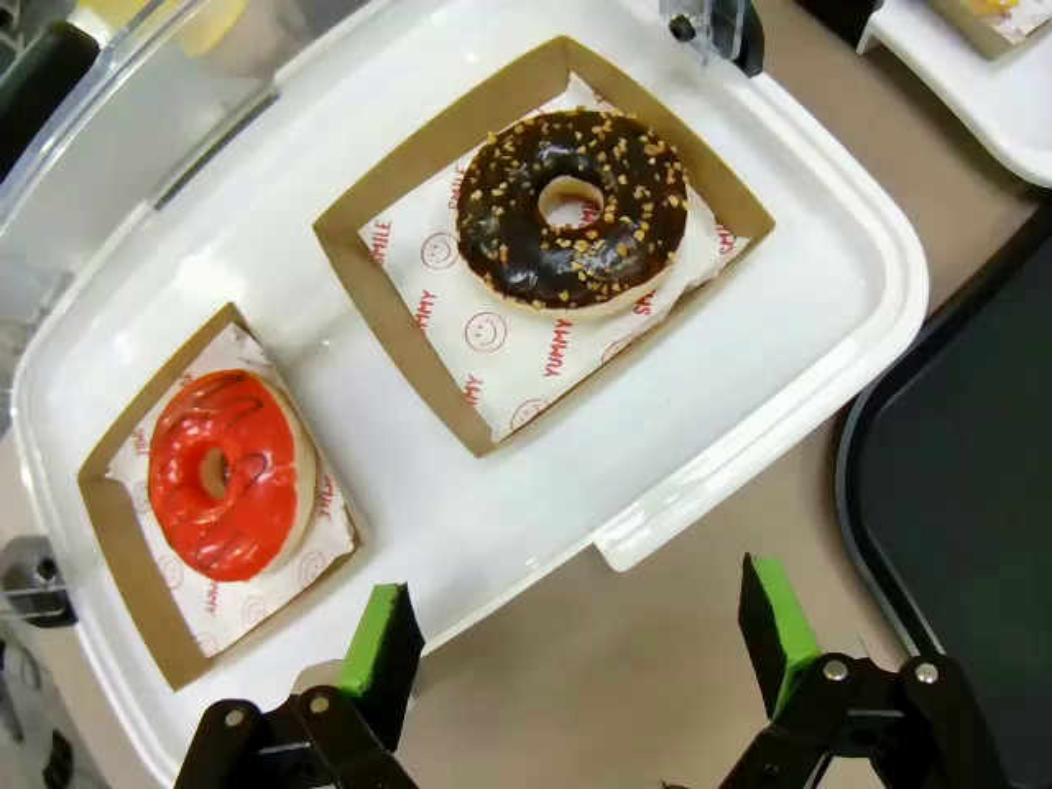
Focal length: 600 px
How wide is the donut at [600, 156] where the fingers would close on it? A rough figure will do. Tell me briefly.

Something like 9 centimetres.

Give me the depth of the donut at [600, 156]. A rough figure will do. Tell me briefly.

I'd estimate 22 centimetres.

Please tell me the depth of the white tray at [816, 313] as seen from the camera. A rough figure will do. Tell me briefly.

Around 22 centimetres.

What's the 3D distance the white tray at [816, 313] to the donut at [600, 156]? A rough figure will do. Tell me briefly.

Approximately 11 centimetres.

